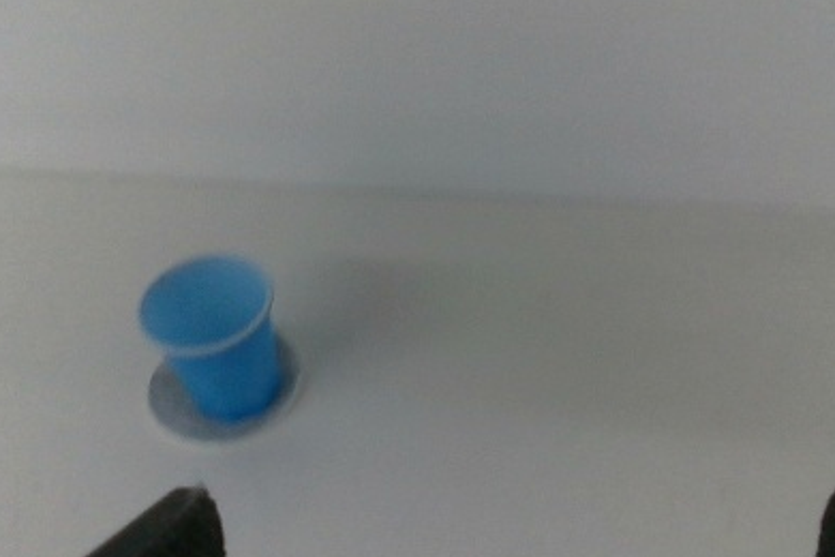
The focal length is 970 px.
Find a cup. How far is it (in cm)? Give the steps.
Position in the image: (206, 303)
Edge pixels: (201, 258), (218, 420)
Apparent span = √((218 - 201)² + (420 - 258)²) = 163 px
Actual span ≈ 9.3 cm
Depth = focal length × actual span / apparent span = 970 × 9.3 / 163 = 55.3 cm
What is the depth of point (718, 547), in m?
0.493
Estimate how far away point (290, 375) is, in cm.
59.0
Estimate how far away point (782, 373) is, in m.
0.571
